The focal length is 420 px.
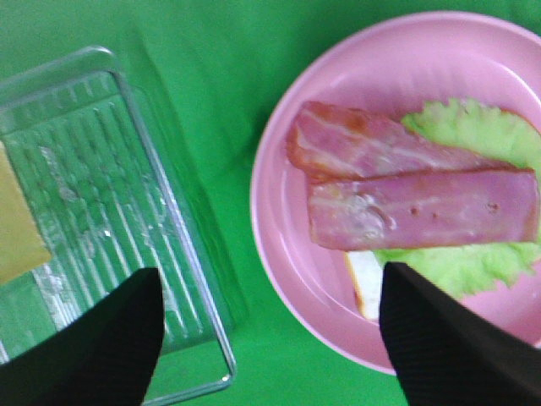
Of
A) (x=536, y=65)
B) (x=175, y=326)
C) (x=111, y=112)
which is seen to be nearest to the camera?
(x=536, y=65)

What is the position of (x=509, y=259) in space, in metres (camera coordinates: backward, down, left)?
(-0.247, 0.044, -0.141)

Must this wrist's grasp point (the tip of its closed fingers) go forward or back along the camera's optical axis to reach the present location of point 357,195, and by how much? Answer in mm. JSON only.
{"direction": "forward", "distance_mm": 121}

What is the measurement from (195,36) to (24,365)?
0.734 ft

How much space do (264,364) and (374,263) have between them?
0.362 feet

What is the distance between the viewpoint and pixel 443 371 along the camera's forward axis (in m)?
0.08

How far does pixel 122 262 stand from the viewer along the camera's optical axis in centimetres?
28.4

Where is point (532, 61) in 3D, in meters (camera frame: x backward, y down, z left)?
(-0.231, -0.068, -0.145)

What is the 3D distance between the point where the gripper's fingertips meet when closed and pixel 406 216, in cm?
14.5

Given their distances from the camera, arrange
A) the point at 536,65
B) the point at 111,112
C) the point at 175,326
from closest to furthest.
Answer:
the point at 536,65 < the point at 111,112 < the point at 175,326

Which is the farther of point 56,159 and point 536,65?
point 56,159

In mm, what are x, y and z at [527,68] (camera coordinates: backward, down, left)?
(-236, -65, -145)

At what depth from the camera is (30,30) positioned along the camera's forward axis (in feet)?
0.86

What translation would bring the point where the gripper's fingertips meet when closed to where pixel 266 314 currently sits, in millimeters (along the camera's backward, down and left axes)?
(-166, 57, 1)

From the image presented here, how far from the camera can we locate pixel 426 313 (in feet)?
0.30

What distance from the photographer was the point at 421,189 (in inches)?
9.27

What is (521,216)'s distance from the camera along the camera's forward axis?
23.7cm

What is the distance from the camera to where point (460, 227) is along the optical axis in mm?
240

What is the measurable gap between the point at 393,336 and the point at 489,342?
35 millimetres

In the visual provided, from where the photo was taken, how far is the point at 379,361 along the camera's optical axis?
259mm

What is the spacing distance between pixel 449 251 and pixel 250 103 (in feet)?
0.49

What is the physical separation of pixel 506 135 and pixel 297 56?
0.13 m

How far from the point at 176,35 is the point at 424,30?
0.478 feet

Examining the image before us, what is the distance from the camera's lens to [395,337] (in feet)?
0.36

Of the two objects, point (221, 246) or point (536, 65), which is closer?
point (536, 65)

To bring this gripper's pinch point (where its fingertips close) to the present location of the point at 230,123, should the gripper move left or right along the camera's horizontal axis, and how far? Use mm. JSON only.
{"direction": "left", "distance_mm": 24}
